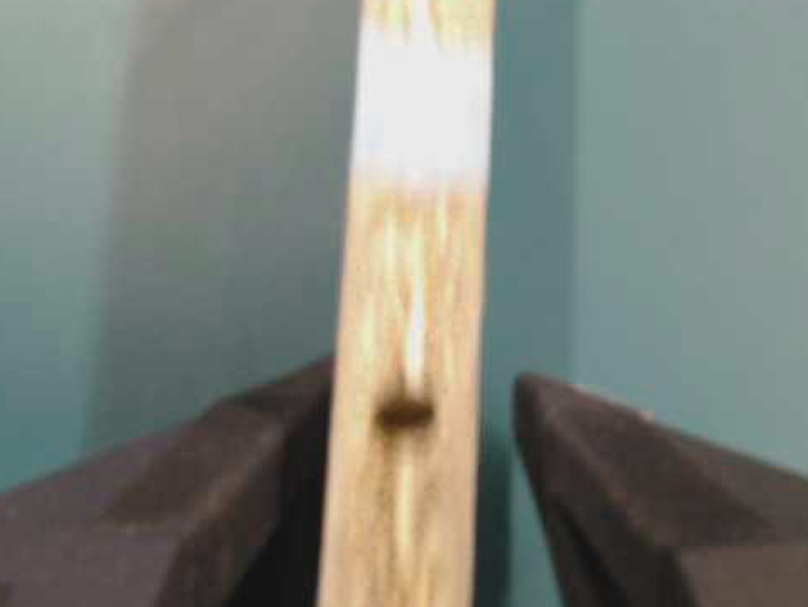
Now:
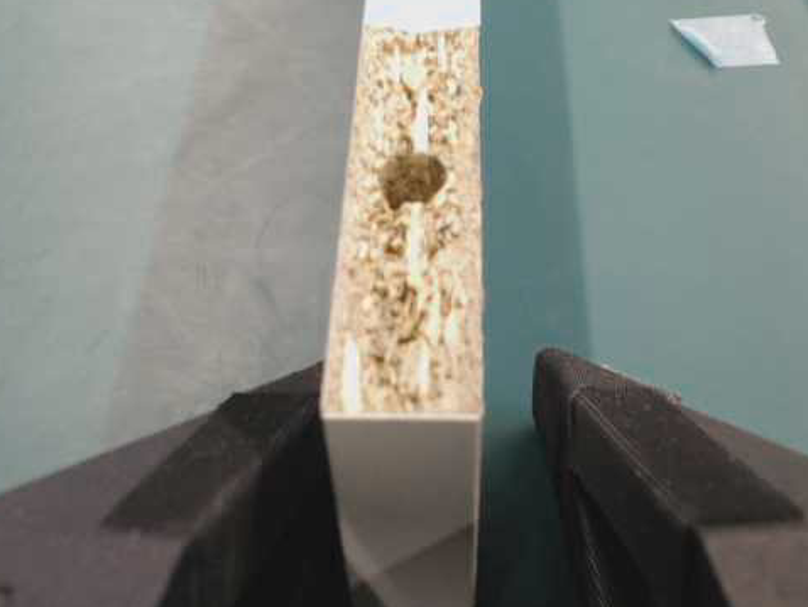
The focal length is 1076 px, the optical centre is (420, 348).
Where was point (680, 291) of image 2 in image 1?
[663, 337]
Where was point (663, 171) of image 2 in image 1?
[663, 194]
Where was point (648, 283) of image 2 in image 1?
[636, 326]
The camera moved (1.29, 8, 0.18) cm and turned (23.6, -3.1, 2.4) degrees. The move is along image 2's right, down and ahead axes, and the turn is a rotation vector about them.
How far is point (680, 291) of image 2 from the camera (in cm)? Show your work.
Match in image 1: (663, 337)
Lens distortion: small
With the camera's turn undone = (663, 337) rotated by (-23.6, 3.1, -2.4) degrees = (759, 795)
Parallax in y = 795 − 291 = 504 px
Pixels from centre = 795 − 348 = 447 px
Depth = (focal length × move down − pixels from centre × move ahead) / parallax = (1076 × 8 − 447 × 0.18) / 504 = (8608 − 80.46) / 504 = 8527.54 / 504 = 16.9 cm
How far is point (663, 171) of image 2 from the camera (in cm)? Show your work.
Match in image 1: (663, 194)
Lens distortion: small
With the camera's turn undone = (663, 194) rotated by (-23.6, 3.1, -2.4) degrees = (735, 634)
Parallax in y = 634 − 171 = 463 px
Pixels from centre = 634 − 348 = 286 px
Depth = (focal length × move down − pixels from centre × move ahead) / parallax = (1076 × 8 − 286 × 0.18) / 463 = (8608 − 51.48) / 463 = 8556.52 / 463 = 18.5 cm
